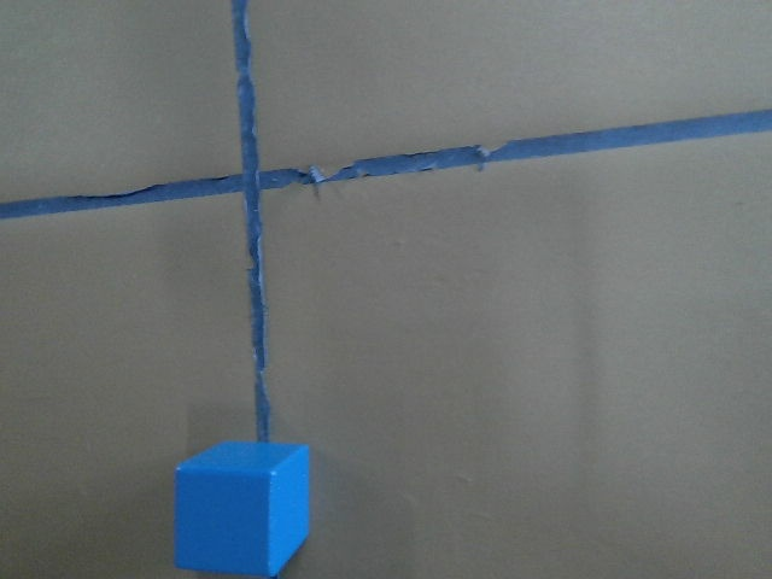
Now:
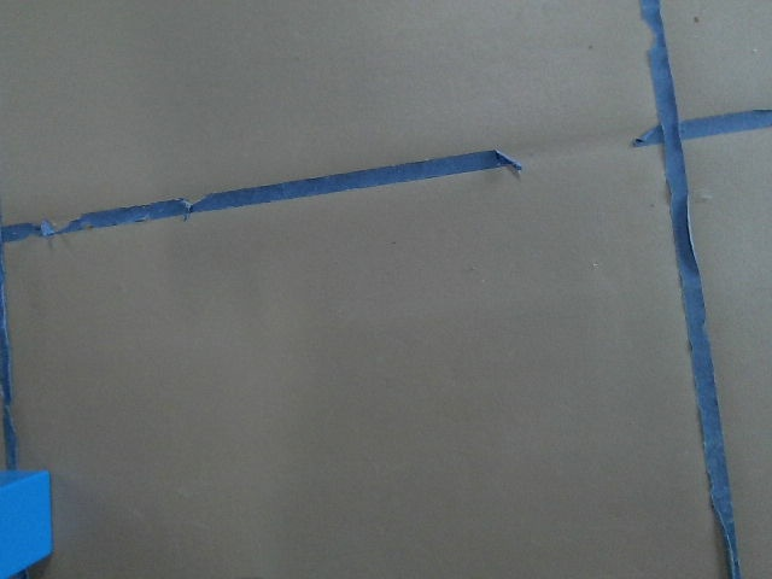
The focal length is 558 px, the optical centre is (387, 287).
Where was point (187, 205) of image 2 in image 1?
[484, 153]
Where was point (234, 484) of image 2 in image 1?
[530, 474]
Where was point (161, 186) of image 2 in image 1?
[451, 130]
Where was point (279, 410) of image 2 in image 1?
[589, 393]
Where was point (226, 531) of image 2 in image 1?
[518, 527]
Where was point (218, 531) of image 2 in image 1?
[509, 526]
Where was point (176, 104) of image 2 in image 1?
[473, 37]
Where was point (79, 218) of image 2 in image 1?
[351, 165]
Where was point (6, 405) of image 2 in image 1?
[260, 371]
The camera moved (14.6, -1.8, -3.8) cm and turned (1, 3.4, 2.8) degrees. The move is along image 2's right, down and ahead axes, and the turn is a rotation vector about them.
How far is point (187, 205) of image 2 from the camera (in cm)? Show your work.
In image 1: (484, 153)
Lens distortion: small
Corrected for the turn = (484, 153) rotated by (-1, -3.4, -2.8) degrees = (444, 161)
Shift in x = 444 − 187 = 257 px
Pixels from centre = 444 − 387 = 57 px
Depth = (focal length × move right − pixels from centre × move ahead) / shift = (558 × 14.6 − 57 × (-3.8)) / 257 = (8146.8 − (-216.6)) / 257 = 8363.4 / 257 = 32.5 cm
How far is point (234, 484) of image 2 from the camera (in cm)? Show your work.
In image 1: (530, 474)
Lens distortion: small
Corrected for the turn = (530, 474) rotated by (-1, -3.4, -2.8) degrees = (505, 476)
Shift in x = 505 − 234 = 271 px
Pixels from centre = 505 − 387 = 118 px
Depth = (focal length × move right − pixels from centre × move ahead) / shift = (558 × 14.6 − 118 × (-3.8)) / 271 = (8146.8 − (-448.4)) / 271 = 8595.2 / 271 = 31.7 cm
